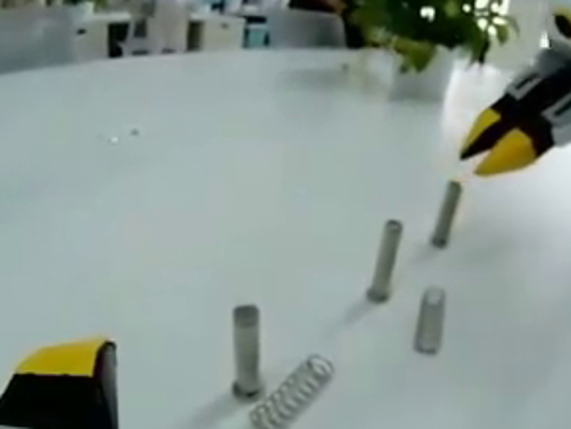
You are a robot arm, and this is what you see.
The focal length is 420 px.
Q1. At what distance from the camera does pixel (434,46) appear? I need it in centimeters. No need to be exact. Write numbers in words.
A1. Seventy-nine centimetres.

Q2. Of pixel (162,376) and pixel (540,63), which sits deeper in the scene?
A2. Pixel (540,63).

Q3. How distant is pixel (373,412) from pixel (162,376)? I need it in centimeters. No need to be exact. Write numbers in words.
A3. Eleven centimetres.

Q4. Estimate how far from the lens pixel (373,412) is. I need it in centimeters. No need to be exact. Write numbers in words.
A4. Twenty centimetres.

